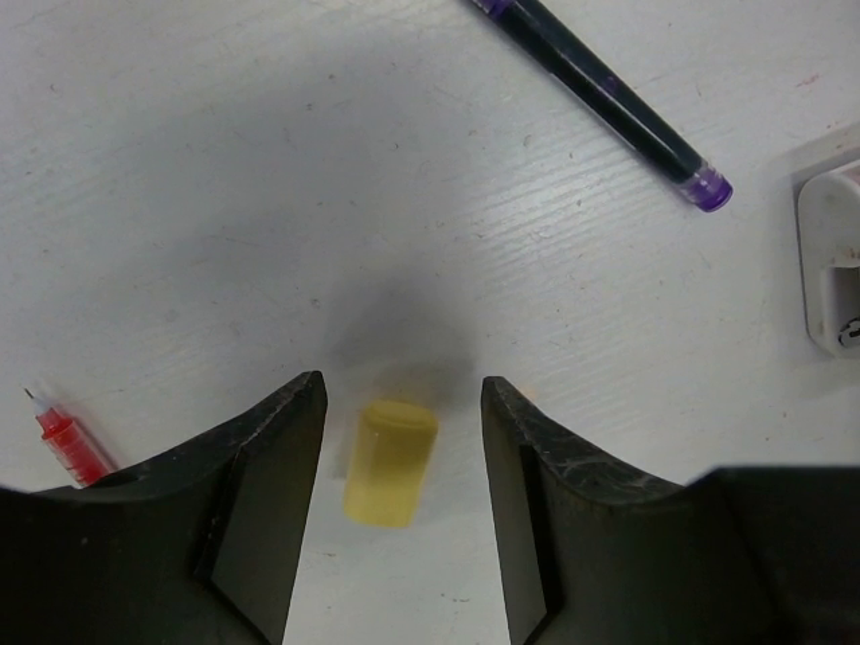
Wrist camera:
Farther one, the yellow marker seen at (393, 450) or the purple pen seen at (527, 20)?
yellow marker
